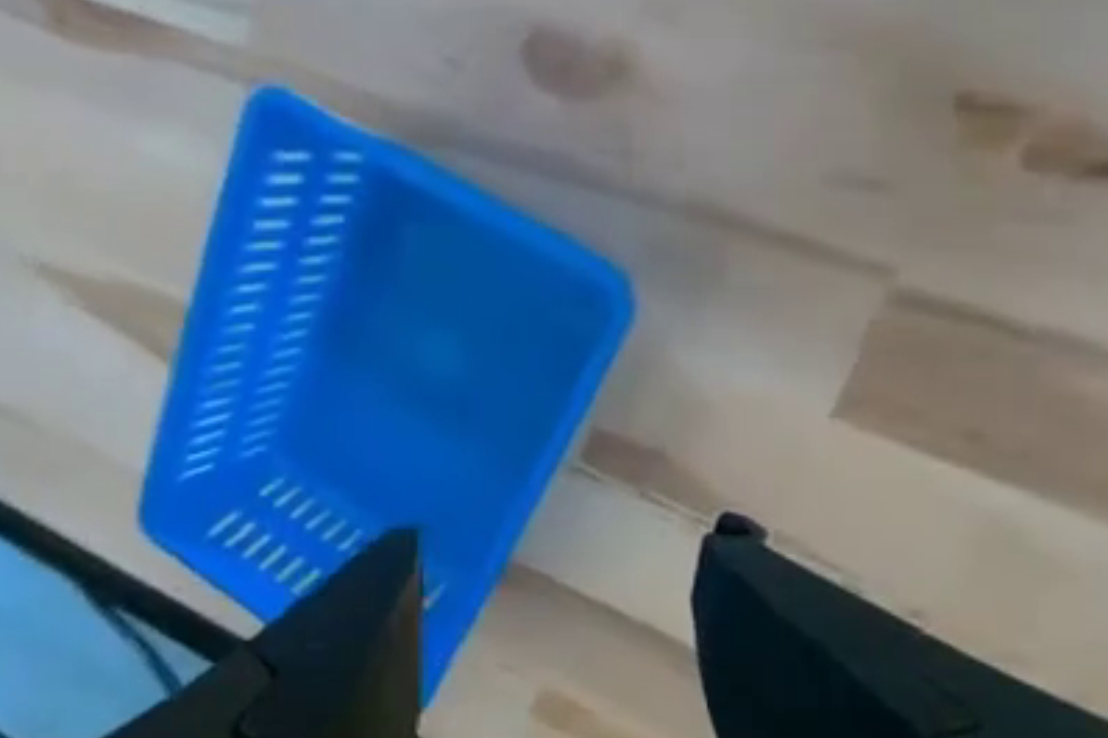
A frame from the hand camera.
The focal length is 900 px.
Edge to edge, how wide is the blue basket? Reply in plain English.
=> About 11.4 centimeters.
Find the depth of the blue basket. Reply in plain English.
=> It's roughly 29.4 centimeters from the lens.
